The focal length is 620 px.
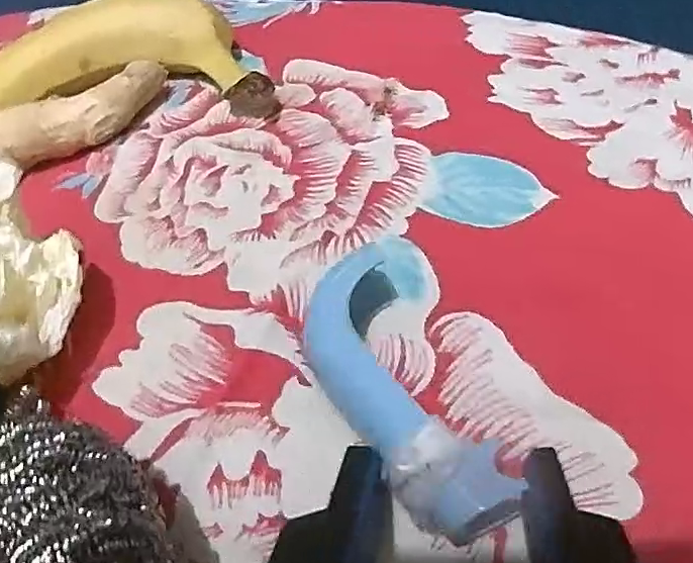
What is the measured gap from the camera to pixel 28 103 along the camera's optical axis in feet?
0.722

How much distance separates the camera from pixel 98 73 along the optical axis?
244mm

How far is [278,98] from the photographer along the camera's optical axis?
0.223 metres

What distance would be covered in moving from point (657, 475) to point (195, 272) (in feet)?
0.434

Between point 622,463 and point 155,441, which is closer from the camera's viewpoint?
point 622,463

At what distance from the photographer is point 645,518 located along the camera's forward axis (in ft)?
0.368

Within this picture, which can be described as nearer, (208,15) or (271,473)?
(271,473)

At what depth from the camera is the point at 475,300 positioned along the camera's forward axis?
15.4 cm

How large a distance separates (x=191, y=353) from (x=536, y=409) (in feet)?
0.287

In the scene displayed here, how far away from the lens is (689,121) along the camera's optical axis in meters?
0.189

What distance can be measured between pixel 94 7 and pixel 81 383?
6.82 inches

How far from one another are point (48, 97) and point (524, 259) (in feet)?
0.694

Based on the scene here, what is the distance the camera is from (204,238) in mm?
184

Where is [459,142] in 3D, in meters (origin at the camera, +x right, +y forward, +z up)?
(0.035, 0.194, 0.045)

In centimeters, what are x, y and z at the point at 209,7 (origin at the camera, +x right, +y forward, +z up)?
(-6.0, 23.4, 11.1)

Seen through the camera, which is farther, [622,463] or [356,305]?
[356,305]

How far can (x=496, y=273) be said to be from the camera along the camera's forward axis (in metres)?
0.158
